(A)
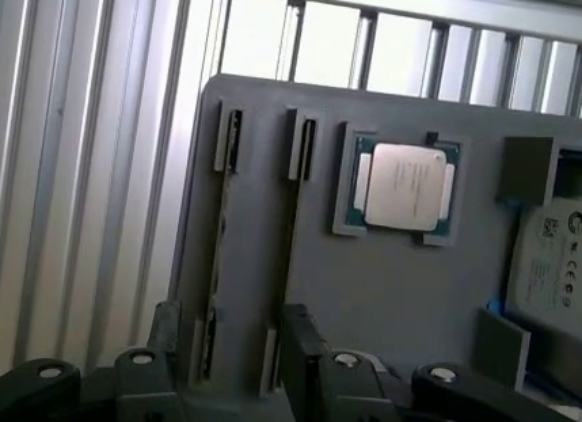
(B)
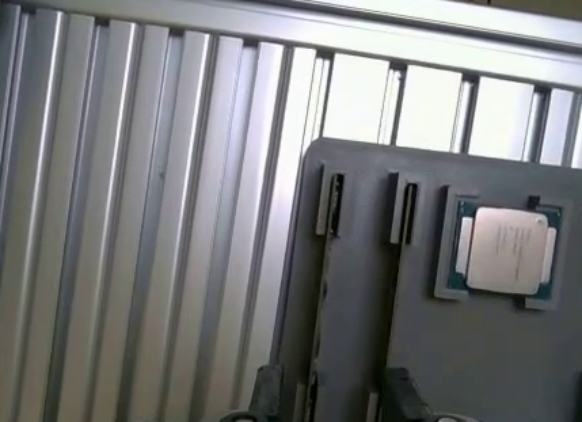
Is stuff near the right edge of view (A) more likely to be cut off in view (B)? Yes
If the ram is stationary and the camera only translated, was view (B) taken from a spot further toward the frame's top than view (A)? Yes
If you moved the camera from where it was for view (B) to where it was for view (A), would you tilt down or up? Down
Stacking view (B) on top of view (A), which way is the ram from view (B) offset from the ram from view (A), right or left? Right
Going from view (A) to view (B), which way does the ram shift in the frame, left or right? Right
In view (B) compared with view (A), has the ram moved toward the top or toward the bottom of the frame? Toward the bottom
